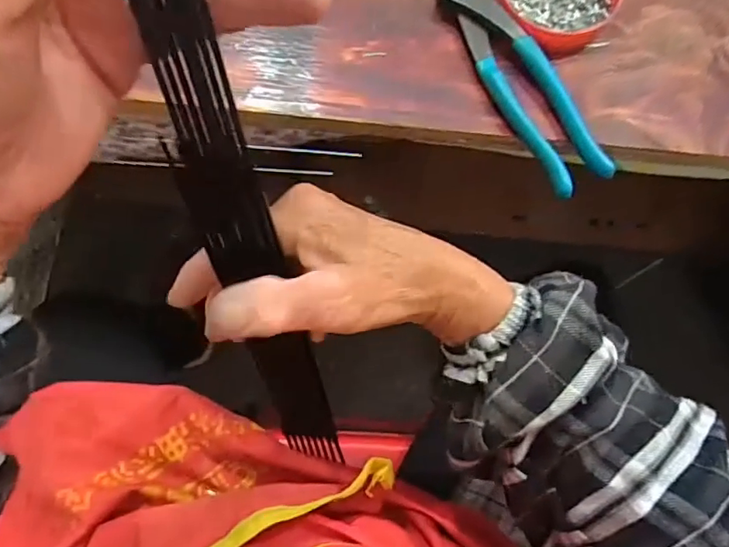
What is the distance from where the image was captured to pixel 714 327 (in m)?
1.12

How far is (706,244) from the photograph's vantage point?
107.0 cm

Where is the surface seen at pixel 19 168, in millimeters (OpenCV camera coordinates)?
(-103, -31, 160)

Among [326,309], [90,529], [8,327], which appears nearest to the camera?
[8,327]

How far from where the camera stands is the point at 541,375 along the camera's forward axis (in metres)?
0.24

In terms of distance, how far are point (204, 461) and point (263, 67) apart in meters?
0.31

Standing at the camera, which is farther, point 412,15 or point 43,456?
point 43,456

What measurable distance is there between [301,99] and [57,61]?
189 millimetres

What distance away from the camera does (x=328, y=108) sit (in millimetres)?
345

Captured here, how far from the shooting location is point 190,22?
0.17 meters

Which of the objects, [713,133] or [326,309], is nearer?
[326,309]

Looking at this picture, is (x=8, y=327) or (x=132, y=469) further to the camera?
(x=132, y=469)

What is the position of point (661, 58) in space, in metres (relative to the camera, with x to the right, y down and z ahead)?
(0.197, -0.143, 0.361)

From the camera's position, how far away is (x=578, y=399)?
0.24 metres

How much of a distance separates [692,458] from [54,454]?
17.36 inches

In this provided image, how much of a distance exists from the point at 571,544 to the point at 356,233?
197mm

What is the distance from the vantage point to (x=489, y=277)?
26.4 cm

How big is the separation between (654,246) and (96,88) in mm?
1252

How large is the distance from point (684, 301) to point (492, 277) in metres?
1.11

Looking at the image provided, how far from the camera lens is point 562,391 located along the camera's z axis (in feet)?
0.79

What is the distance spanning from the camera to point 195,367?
61.3cm

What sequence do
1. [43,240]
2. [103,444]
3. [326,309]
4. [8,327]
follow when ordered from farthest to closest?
[43,240], [103,444], [326,309], [8,327]

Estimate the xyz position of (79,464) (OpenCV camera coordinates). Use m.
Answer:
(-0.230, 0.154, 0.426)
